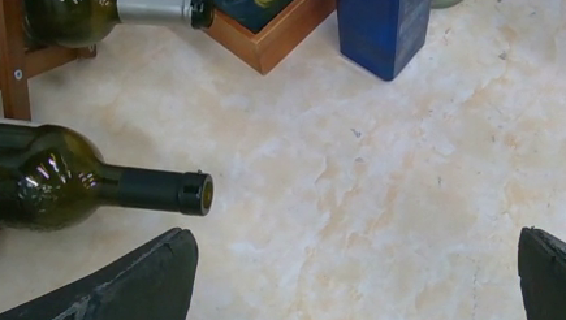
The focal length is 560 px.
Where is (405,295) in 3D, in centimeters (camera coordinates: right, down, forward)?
(9.3, 10.3, 41.6)

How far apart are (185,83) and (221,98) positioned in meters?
0.038

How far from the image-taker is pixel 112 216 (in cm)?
47.9

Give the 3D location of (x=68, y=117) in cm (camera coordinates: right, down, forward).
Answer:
(-18.8, -3.7, 52.7)

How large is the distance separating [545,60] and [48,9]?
0.417 metres

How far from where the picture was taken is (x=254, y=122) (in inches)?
19.60

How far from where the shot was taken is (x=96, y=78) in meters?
0.540

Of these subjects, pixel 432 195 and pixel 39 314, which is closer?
pixel 39 314

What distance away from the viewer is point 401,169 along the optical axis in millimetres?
460

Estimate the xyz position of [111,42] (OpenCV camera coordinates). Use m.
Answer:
(-0.160, -0.111, 0.556)

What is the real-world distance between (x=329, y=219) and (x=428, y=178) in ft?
0.289

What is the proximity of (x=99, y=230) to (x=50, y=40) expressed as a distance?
15.7 centimetres

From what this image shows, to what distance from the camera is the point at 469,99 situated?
0.479 meters

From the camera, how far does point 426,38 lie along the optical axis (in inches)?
19.64

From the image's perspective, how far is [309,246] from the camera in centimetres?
44.4

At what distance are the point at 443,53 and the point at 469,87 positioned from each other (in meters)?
0.042

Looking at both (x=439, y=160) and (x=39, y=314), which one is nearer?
(x=39, y=314)

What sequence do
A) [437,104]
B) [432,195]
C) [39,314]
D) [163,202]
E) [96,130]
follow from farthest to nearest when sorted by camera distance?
[96,130] → [437,104] → [432,195] → [163,202] → [39,314]

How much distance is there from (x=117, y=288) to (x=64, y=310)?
0.013 metres

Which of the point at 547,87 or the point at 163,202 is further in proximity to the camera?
the point at 547,87

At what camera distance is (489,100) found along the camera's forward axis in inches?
18.72

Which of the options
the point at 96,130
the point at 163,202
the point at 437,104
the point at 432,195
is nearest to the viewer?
the point at 163,202

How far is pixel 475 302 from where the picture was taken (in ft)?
1.332
